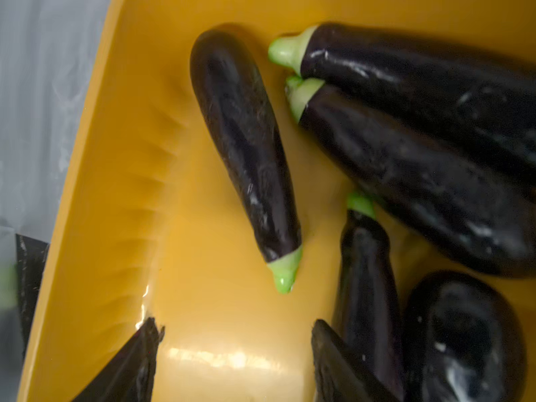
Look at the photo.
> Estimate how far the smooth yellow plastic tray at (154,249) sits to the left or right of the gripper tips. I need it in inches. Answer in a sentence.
The left/right displacement of the smooth yellow plastic tray at (154,249) relative to the tool tip is 2.5 inches left.
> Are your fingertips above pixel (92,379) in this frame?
Yes.
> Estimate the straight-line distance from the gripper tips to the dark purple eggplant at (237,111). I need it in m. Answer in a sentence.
The dark purple eggplant at (237,111) is located 0.098 meters from the end effector's fingertips.
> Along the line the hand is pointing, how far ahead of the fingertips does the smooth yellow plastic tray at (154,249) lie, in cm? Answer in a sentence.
The along-axis distance from the fingertips to the smooth yellow plastic tray at (154,249) works out to 7.8 centimeters.
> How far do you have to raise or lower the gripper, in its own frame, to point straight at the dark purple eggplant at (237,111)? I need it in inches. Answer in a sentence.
The up/down move of the end effector in its own frame that lines it up with the dark purple eggplant at (237,111) is 3.0 inches up.
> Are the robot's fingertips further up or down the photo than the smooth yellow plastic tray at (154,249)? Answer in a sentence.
The robot's fingertips are further down in the photo.
